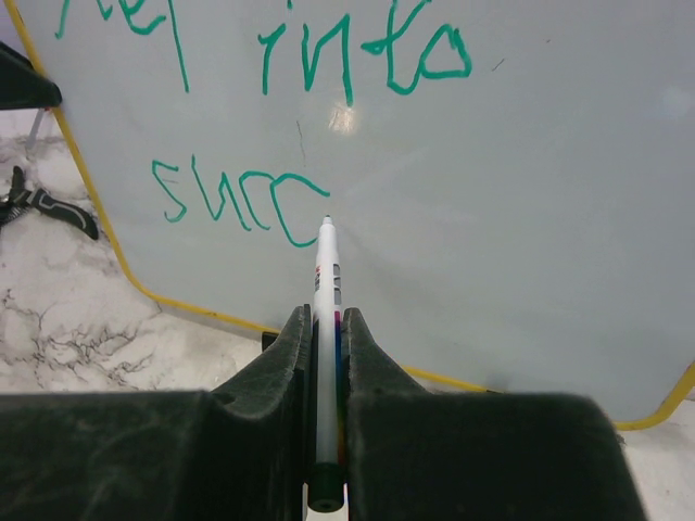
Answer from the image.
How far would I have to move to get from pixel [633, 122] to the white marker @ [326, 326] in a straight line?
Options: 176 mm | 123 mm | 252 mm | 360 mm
123 mm
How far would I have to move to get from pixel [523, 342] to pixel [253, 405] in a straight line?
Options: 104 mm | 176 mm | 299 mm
176 mm
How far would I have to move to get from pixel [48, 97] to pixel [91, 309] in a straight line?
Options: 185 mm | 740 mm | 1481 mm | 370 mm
185 mm
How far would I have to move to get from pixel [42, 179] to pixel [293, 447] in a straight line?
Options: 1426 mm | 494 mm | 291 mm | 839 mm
494 mm
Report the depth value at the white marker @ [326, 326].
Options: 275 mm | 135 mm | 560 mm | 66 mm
135 mm
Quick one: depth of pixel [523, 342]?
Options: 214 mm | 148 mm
214 mm
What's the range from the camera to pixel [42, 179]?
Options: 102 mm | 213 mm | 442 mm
442 mm
